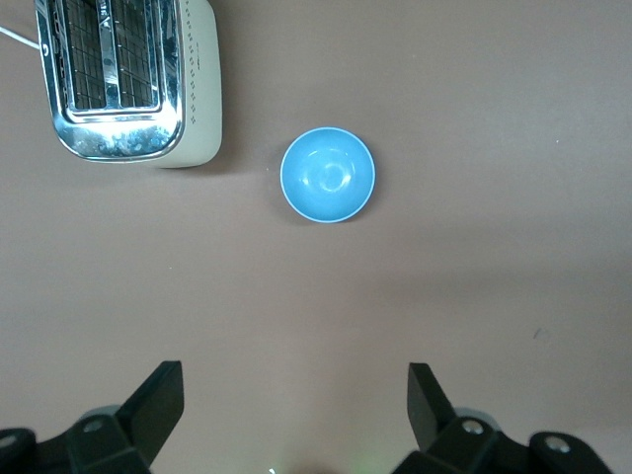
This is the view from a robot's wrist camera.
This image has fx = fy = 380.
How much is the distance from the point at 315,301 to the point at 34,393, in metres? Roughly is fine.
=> Approximately 0.52m.
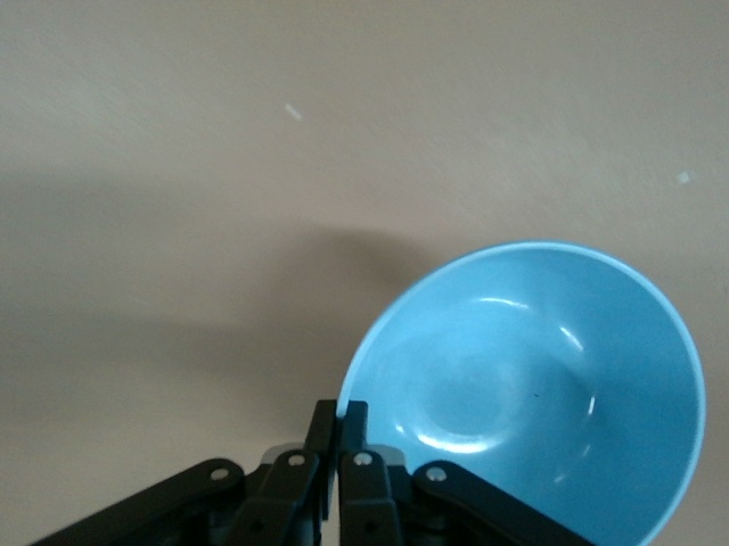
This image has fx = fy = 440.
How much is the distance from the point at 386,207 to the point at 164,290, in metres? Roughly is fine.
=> Approximately 0.13m.
